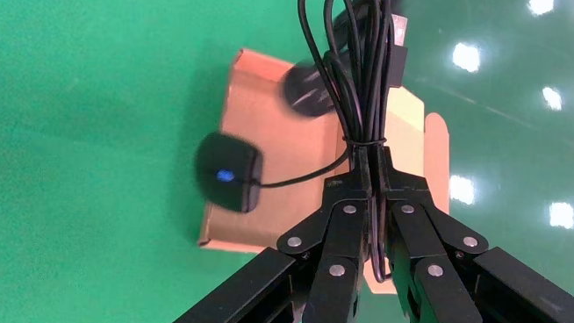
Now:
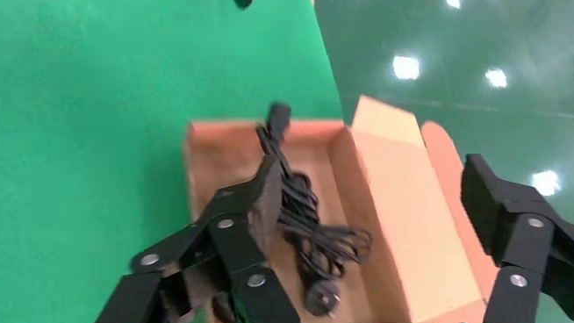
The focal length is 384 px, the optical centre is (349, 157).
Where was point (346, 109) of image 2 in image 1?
hidden
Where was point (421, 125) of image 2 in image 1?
[427, 113]
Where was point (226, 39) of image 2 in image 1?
out of view
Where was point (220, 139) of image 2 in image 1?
[259, 69]
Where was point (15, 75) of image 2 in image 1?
out of view
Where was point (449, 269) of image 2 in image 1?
hidden
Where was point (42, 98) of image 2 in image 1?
out of view
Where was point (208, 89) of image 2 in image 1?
[263, 25]
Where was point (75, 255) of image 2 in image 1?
[135, 115]
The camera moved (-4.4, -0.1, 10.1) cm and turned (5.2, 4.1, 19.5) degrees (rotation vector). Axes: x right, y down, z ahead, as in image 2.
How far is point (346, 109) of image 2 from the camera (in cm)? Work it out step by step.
In image 1: hidden, so can't triangulate
Estimated depth ~ 53.0 cm
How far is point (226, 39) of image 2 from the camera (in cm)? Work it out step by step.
In image 1: out of view, so can't triangulate
Estimated depth ~ 48.5 cm
